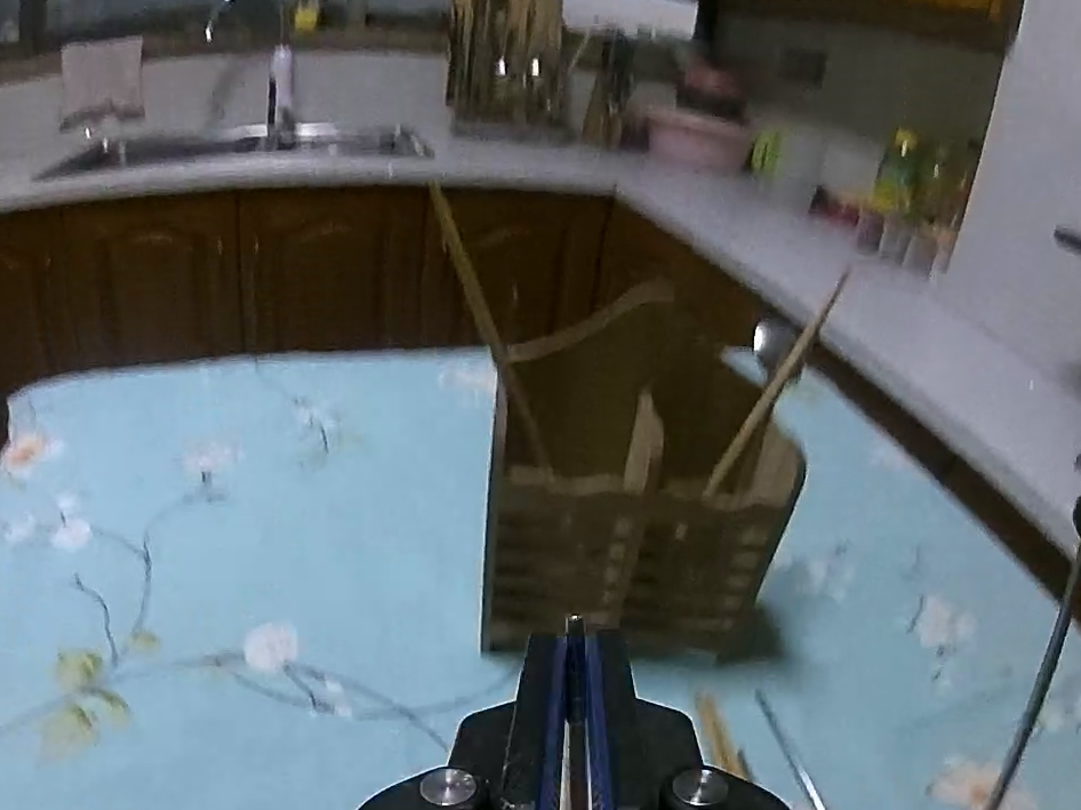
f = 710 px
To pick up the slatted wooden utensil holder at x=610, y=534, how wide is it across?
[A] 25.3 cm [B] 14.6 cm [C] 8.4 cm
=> B
